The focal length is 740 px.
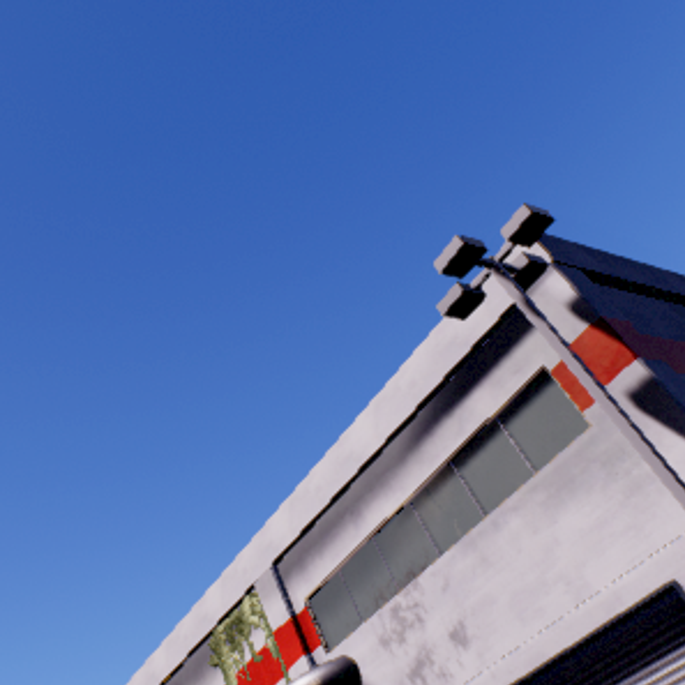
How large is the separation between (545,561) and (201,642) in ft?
40.7

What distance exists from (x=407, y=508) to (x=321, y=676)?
14.8 ft

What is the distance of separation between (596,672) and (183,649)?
44.6 feet

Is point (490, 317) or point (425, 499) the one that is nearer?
point (490, 317)

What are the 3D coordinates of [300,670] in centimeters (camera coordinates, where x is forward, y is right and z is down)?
(1866, -115, 832)

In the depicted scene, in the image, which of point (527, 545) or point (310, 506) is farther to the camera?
point (310, 506)

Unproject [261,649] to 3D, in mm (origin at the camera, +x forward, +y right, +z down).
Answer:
(20234, -2329, 8512)

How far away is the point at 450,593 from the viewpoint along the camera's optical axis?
623 inches

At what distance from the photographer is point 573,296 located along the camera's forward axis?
14.2 metres

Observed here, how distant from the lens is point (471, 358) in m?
16.0

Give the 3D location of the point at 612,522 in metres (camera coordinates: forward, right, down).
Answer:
(13.50, 4.54, 3.13)

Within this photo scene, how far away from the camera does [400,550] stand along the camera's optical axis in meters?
17.1

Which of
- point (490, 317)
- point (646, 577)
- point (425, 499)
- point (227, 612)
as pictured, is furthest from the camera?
point (227, 612)

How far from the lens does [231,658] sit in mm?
21214

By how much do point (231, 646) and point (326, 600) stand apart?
4.40 meters

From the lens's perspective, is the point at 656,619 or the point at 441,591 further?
the point at 441,591

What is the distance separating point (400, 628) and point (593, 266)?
8811 millimetres

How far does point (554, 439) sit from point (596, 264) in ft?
12.8

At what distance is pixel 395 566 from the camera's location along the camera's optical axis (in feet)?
56.3

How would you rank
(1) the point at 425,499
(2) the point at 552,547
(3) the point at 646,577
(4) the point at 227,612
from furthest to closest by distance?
(4) the point at 227,612 > (1) the point at 425,499 > (2) the point at 552,547 > (3) the point at 646,577

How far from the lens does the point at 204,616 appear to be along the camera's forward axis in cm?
2203

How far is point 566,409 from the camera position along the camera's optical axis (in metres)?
14.5

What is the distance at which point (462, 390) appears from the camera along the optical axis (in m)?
16.1
